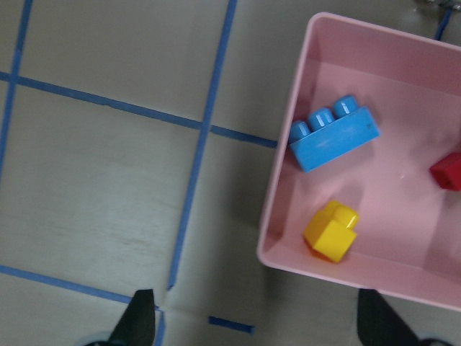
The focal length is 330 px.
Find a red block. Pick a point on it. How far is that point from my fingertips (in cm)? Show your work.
Where the fingertips would meet: at (258, 294), depth ≈ 16.0 cm
Red block: at (445, 171), depth ≈ 38.9 cm
Ahead = object depth − fingertip depth = 38.9 − 16.0 = 22.9 cm
Right of the fingertips ≈ 23.6 cm
Down from the fingertips ≈ -6.1 cm
Total distance = √(ahead² + right² + down²) = √(22.9² + 23.6² + (-6.1)²) = 33.4 cm
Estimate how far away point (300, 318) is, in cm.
42.8
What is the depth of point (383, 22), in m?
0.402
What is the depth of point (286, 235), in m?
0.419
